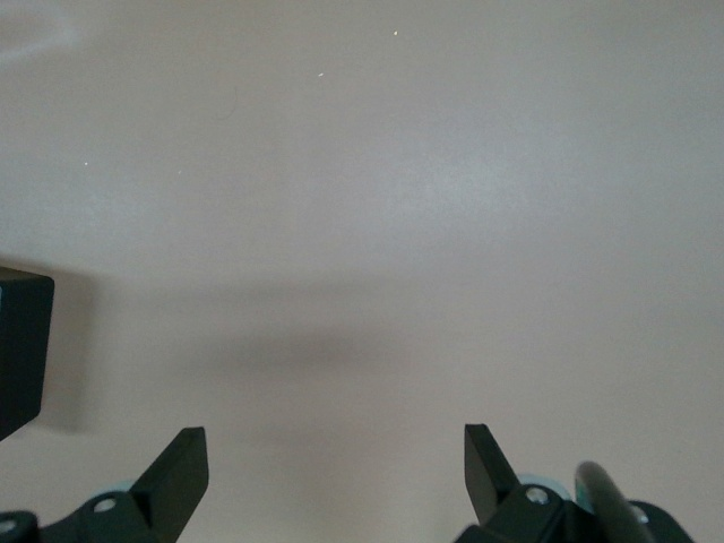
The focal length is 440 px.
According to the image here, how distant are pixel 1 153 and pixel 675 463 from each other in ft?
3.534

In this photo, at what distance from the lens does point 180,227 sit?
0.631 meters

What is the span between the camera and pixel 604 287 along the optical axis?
60.4cm

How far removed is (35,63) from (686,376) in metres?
1.020

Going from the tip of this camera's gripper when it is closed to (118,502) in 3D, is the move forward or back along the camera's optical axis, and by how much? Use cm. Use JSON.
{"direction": "back", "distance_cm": 5.9}

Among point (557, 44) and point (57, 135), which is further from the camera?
point (57, 135)

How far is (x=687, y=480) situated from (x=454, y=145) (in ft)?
1.925

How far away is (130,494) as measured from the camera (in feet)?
0.372

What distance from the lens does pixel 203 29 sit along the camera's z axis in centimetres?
59.6

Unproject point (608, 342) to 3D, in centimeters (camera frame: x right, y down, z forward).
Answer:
(34.2, 9.7, 61.2)

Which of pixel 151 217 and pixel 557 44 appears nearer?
pixel 557 44

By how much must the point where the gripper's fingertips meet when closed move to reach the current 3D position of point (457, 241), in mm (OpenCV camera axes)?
(140, -104, 445)

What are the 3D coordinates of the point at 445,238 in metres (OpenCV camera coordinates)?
(0.112, -0.049, 0.610)

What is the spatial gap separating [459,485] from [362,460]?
0.150 m

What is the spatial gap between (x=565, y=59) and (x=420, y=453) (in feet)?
1.915

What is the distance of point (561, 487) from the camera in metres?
0.628

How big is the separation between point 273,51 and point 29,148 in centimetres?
38.3

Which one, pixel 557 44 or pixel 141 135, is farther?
pixel 141 135

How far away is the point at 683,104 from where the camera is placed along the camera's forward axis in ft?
1.870

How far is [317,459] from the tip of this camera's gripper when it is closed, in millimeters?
546

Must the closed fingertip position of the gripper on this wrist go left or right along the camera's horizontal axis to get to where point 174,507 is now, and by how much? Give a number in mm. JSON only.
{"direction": "left", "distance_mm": 44}

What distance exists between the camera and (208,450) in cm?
66.6

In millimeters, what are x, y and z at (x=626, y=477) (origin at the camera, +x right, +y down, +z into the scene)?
(381, 299, 633)

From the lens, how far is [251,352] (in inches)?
25.42

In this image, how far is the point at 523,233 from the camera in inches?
23.71
